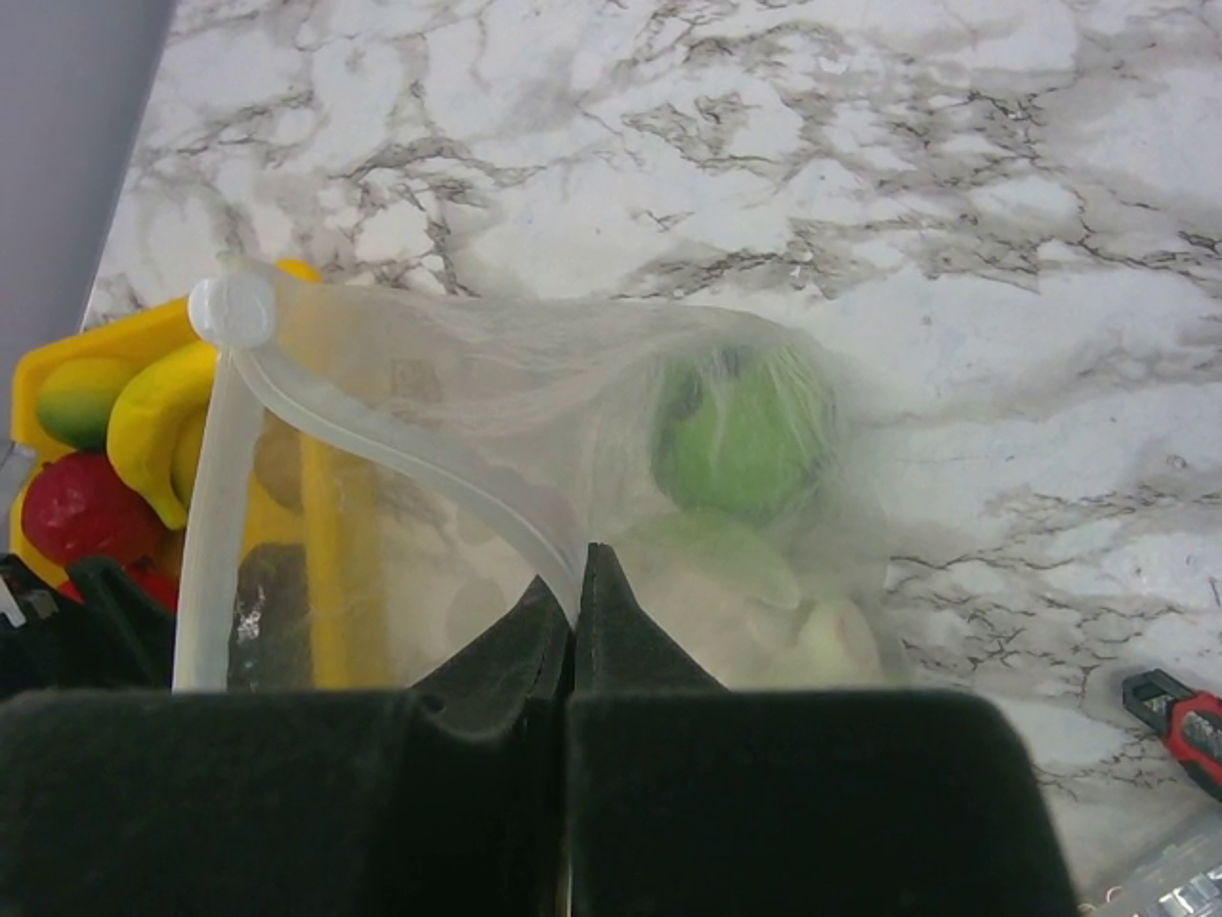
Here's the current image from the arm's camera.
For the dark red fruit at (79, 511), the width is 74 mm.
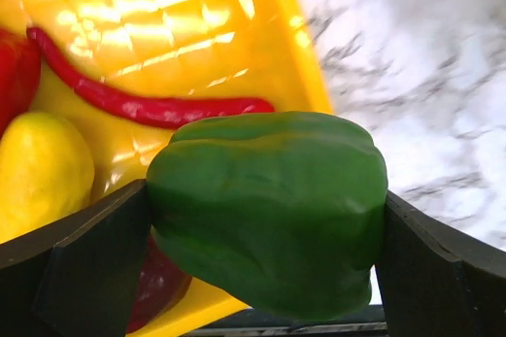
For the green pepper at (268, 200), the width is 81 mm.
